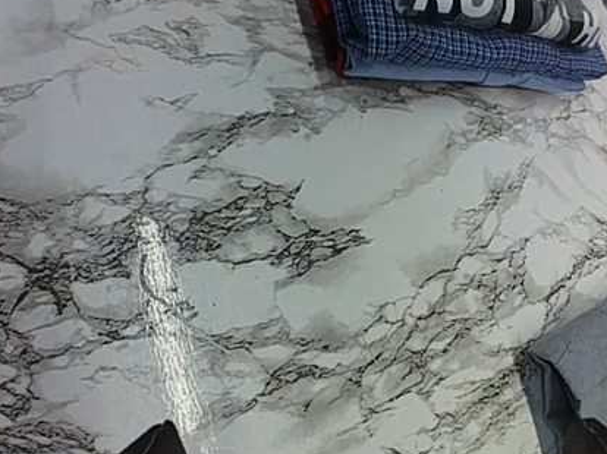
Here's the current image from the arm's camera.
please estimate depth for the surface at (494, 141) 0.400m.
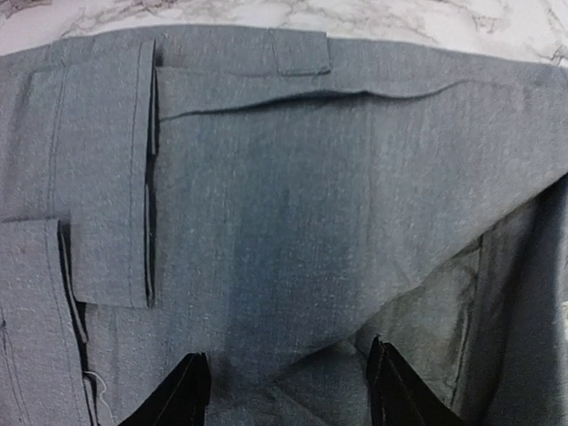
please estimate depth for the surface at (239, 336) 0.107m.
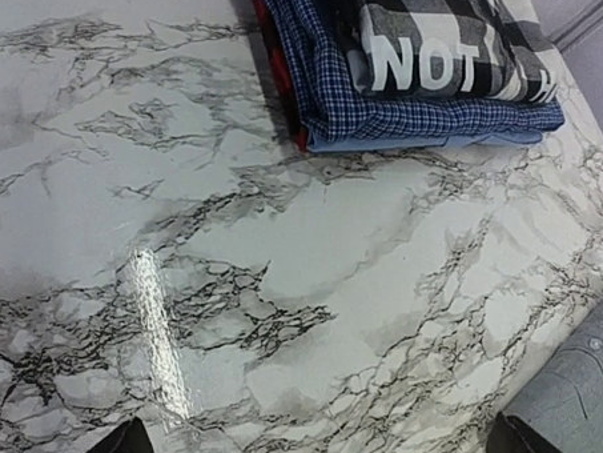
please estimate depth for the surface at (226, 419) 0.251m.
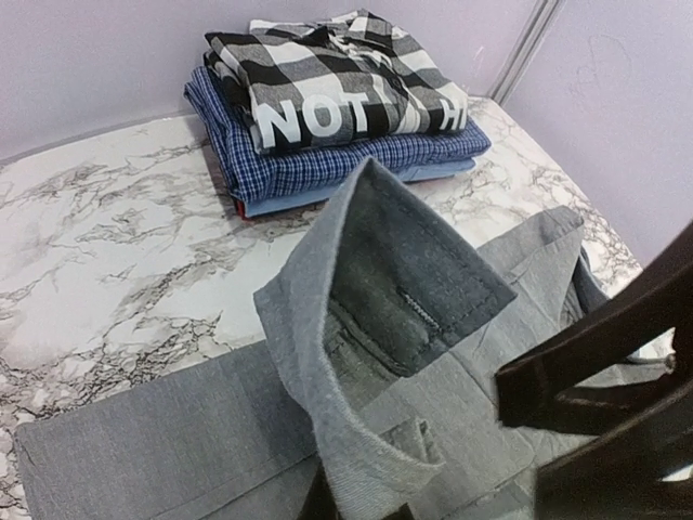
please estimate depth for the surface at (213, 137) 0.307m.
